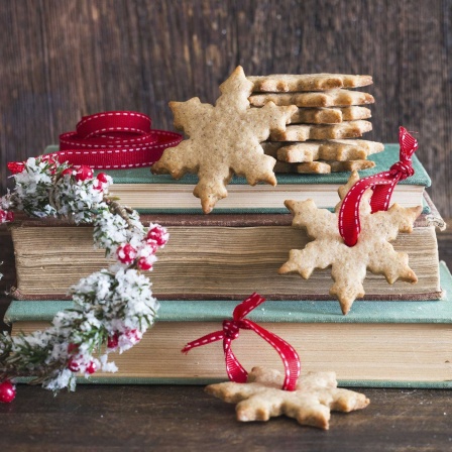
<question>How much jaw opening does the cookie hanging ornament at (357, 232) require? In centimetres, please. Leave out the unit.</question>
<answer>6.6</answer>
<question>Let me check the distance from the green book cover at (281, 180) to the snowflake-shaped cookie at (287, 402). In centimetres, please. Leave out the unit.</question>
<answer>11.4</answer>
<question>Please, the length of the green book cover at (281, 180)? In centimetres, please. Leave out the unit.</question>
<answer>18.4</answer>
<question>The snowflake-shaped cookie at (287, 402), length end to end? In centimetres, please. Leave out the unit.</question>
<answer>7.0</answer>
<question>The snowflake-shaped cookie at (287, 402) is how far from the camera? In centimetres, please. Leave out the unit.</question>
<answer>57.3</answer>
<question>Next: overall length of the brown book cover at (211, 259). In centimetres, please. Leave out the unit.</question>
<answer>19.6</answer>
